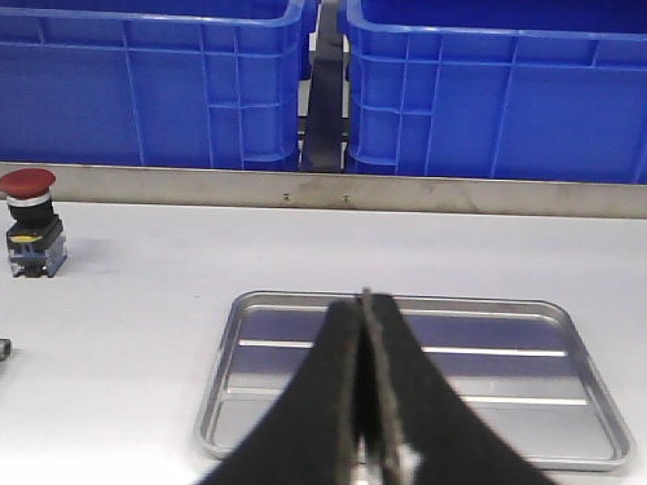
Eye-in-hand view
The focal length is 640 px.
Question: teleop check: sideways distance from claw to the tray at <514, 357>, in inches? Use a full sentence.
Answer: Laterally, the tray at <514, 357> lies away from the gripper tips by 4.0 in right.

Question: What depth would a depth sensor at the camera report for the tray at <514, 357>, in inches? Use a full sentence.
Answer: Measured from the camera, the tray at <514, 357> is 16.5 in away.

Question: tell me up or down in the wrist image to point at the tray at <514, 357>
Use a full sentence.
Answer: To be aimed dead at the tray at <514, 357>, I should move in my camera view down.

